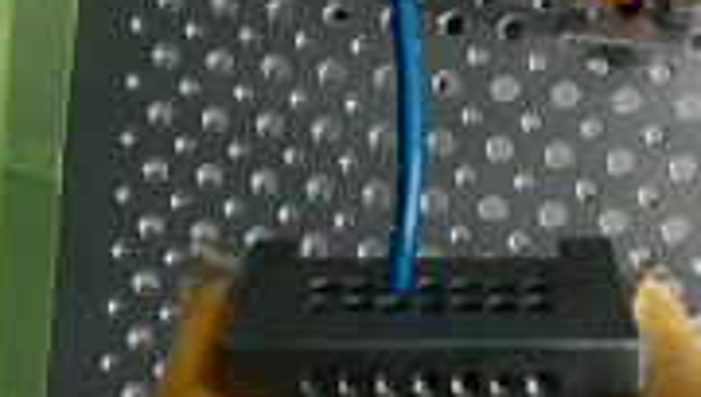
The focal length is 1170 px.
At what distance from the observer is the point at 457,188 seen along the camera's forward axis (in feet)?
1.282

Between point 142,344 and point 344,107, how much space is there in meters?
0.113

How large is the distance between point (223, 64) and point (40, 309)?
0.365 feet

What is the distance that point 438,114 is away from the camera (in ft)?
1.281

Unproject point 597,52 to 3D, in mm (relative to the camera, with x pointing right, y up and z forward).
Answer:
(81, 48, 378)

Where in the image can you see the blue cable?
[406,17]

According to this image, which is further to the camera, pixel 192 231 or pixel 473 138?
pixel 192 231

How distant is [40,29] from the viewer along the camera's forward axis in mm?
422

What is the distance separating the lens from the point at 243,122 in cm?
40.7

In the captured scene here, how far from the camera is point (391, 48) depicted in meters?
0.393

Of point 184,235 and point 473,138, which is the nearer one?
point 473,138

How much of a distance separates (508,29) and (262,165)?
0.316ft

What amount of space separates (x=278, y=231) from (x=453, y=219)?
6.1cm

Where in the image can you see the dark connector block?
(430,332)

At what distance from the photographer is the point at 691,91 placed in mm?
371

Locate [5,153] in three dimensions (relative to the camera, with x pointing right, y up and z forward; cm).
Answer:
(-12.4, 1.6, 42.8)

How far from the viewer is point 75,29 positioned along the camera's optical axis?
0.419 meters

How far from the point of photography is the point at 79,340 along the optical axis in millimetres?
427
